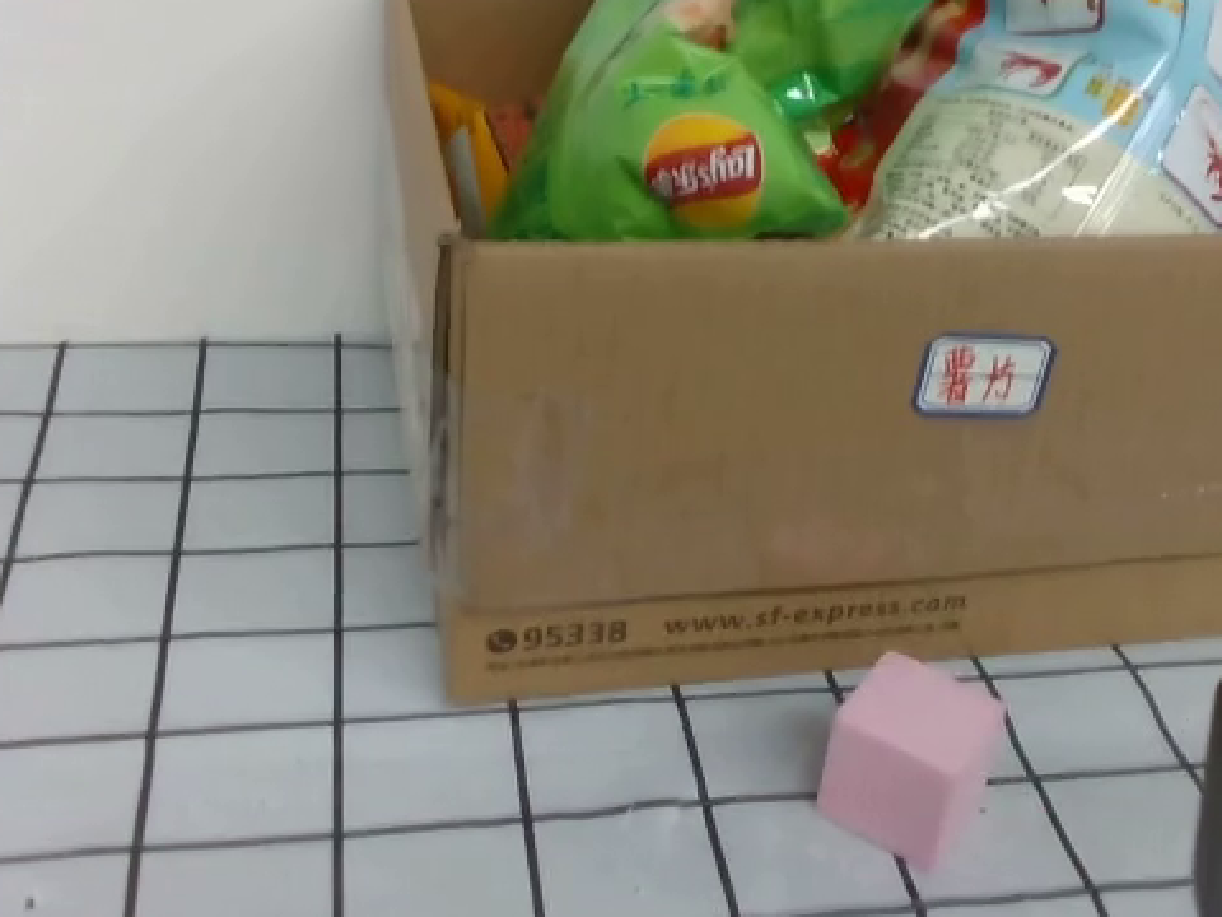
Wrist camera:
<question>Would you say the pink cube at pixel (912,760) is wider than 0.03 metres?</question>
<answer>yes</answer>
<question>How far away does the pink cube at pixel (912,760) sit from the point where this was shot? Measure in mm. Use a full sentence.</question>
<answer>The pink cube at pixel (912,760) appears at a camera distance of 396 millimetres.</answer>
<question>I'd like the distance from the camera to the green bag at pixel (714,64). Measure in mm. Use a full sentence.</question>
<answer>The distance from the camera to the green bag at pixel (714,64) is 395 millimetres.</answer>
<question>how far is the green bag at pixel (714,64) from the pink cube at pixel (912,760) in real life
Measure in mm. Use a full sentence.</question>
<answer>The vector from the pink cube at pixel (912,760) to the green bag at pixel (714,64) has a length of 186 millimetres.</answer>
